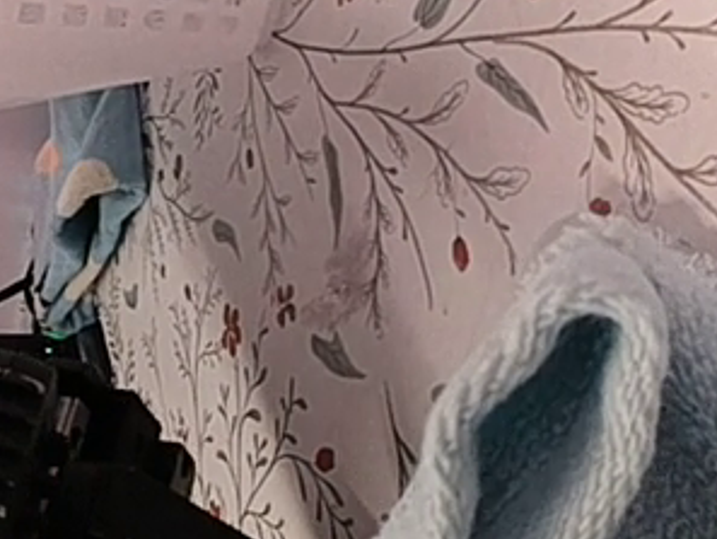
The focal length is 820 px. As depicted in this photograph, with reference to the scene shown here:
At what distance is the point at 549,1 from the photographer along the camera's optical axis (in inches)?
6.70

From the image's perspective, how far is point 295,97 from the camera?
10.57 inches

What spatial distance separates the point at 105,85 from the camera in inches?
10.11

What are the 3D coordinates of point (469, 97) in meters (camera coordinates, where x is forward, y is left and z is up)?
(0.193, -0.026, 0.041)

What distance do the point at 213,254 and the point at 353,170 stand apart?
0.351 ft

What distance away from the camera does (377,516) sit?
0.712ft

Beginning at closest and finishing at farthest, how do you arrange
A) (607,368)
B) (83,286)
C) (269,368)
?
(607,368)
(269,368)
(83,286)

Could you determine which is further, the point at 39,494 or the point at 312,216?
the point at 312,216

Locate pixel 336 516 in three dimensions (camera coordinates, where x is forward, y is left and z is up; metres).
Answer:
(0.233, 0.006, -0.072)

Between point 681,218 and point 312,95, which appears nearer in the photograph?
point 681,218

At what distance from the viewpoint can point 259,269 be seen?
288 mm

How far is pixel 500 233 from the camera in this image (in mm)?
180

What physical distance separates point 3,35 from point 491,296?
5.89 inches

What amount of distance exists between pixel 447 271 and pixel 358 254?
4.1 centimetres

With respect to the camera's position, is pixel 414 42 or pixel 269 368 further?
pixel 269 368

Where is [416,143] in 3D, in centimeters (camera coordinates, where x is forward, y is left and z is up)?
(21.0, -1.5, 3.2)

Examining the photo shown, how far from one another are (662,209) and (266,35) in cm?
18.7

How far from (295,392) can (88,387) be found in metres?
0.071

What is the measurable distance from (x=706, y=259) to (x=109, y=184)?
323mm

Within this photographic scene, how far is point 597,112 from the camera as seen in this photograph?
15.7 centimetres

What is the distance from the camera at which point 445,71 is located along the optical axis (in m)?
0.201

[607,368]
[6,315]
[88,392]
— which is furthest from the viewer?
[6,315]

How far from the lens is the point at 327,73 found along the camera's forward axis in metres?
0.252
